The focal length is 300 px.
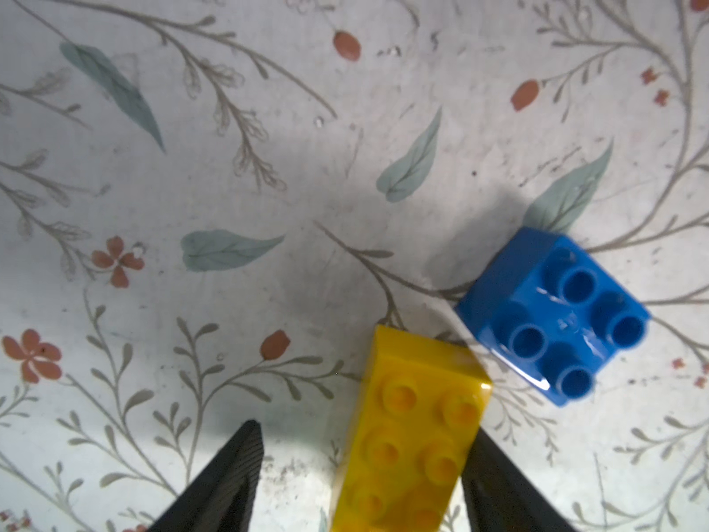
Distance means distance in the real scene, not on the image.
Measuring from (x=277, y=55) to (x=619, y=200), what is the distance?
103 mm

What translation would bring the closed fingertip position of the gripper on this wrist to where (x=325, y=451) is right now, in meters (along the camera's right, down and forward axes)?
(-0.011, 0.011, 0.009)

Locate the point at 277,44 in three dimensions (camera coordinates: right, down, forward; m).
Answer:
(-0.020, -0.055, 0.079)

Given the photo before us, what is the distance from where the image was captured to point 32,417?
105 mm

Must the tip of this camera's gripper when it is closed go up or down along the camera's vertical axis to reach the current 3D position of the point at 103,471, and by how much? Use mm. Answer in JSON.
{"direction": "down", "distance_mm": 20}

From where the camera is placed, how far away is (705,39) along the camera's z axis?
76mm

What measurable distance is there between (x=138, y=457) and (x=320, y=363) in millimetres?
76

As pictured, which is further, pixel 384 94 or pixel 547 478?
pixel 547 478

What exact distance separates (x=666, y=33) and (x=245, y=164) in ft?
0.38

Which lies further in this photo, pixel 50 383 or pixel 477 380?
pixel 50 383

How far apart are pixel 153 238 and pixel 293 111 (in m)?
0.06

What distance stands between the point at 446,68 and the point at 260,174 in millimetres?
58

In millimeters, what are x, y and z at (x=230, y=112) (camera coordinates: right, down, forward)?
(-35, -40, 83)

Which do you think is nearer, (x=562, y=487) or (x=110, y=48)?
(x=110, y=48)

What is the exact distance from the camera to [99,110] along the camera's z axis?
0.08m

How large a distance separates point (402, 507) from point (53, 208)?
0.13 meters

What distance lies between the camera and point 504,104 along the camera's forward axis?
3.17 inches

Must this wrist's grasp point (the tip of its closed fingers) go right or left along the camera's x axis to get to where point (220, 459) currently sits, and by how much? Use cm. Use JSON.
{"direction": "left", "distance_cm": 3.5}

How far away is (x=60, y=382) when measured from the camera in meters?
0.10

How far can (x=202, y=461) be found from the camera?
107 millimetres

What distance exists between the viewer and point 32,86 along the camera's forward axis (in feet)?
0.27

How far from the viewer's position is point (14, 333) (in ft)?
0.32

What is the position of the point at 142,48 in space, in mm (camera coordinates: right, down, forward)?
(-57, -55, 80)

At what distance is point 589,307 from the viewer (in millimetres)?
73

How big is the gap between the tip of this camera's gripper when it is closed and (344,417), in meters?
0.008
